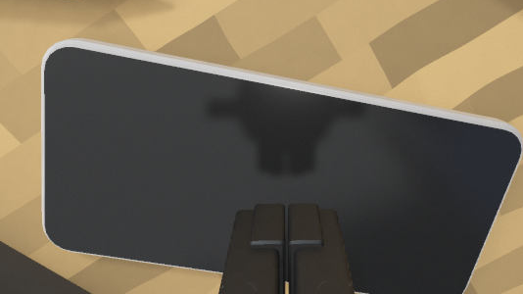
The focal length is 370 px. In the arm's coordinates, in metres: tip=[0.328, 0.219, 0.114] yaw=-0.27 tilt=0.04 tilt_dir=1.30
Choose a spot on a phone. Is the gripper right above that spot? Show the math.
Phone: pixel (261, 139)
Spot straight below the gripper: (286, 185)
Gap right in the image ≈ -0.008 m
Gap up in the image ≈ 0.018 m
Image right, in the arm's axes = (cos(yaw), sin(yaw)) = (cos(-0.27), sin(-0.27)) = (0.964, -0.267)
Image up, in the arm's axes = (-sin(yaw), cos(yaw)) = (0.267, 0.964)
Move = gap right * image right + gap up * image up = -0.008 * (0.964, -0.267) + 0.018 * (0.267, 0.964) = (-0.003, 0.019) m
Target = tip + move = (0.328, 0.219) + (-0.003, 0.019) = (0.325, 0.238) m
Length of the move = sqrt((-0.003)^2 + 0.019^2) = 0.019 m
Lined up (within 0.02 m)? 0.019 < 0.02, so yes
